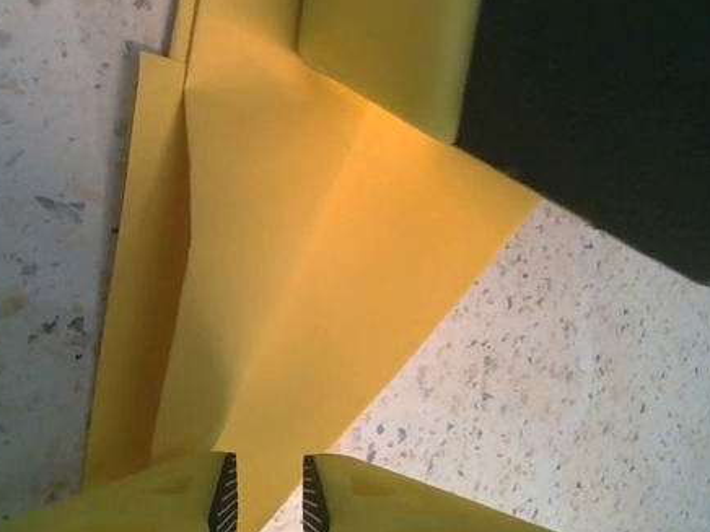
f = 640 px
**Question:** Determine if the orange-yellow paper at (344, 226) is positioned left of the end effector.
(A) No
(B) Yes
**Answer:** (A) No

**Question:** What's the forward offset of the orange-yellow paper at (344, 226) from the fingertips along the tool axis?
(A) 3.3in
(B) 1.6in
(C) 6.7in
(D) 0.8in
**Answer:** (B) 1.6in

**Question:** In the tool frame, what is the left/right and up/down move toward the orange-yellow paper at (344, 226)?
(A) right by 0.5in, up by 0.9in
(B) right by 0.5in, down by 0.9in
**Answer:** (A) right by 0.5in, up by 0.9in

